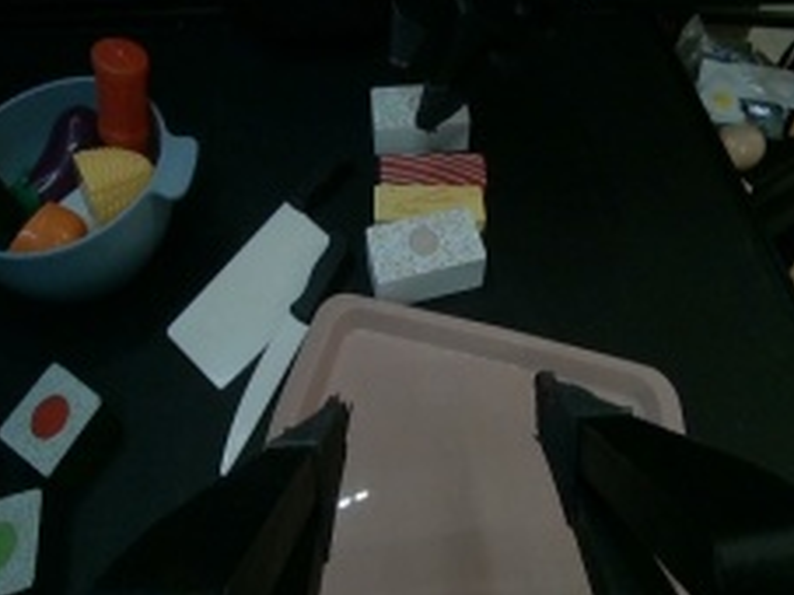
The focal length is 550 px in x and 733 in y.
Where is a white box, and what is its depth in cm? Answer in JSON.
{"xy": [431, 253], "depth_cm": 35.8}
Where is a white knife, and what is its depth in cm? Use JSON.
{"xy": [285, 341], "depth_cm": 34.0}
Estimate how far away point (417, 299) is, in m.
0.362
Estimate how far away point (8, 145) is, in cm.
34.9
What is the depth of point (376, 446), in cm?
31.2
